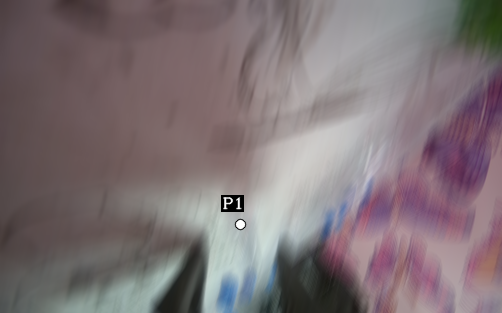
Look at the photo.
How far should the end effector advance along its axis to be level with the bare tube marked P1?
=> approx. 12 millimeters
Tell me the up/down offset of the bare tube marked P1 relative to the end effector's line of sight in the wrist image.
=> up: 6 millimeters
